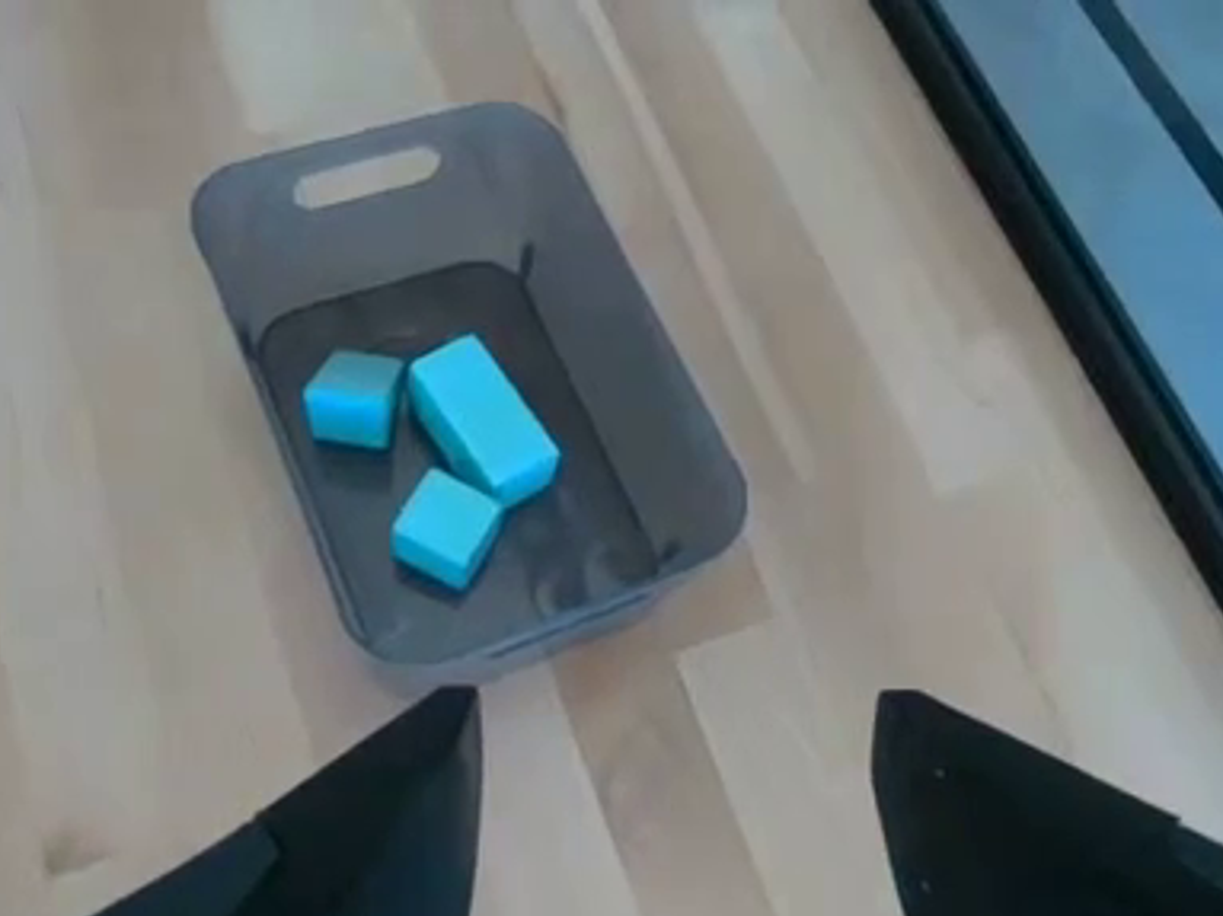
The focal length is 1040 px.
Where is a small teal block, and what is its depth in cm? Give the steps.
Location: (445, 531)
Opposite edges: (422, 573), (469, 486)
Size in the image = sqrt((469 - 422)^2 + (573 - 486)^2) = 99 px
Actual size: about 3.7 cm
Distance from the camera = focal length * actual size / size in the image = 1040 * 3.7 / 99 = 38.9 cm
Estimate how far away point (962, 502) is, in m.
0.454
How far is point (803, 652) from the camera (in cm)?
41.9
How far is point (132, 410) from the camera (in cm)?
41.7
